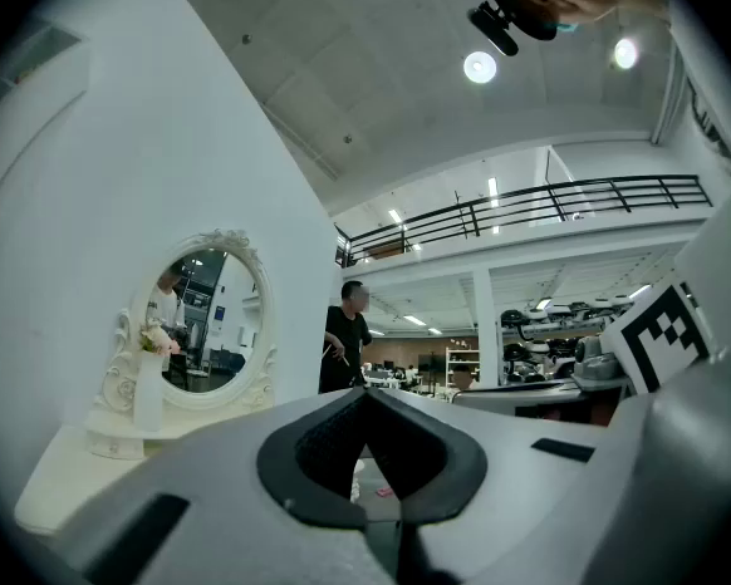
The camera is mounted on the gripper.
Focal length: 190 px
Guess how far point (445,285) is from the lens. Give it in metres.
3.13
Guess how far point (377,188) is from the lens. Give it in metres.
4.27
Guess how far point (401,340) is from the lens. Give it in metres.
6.68
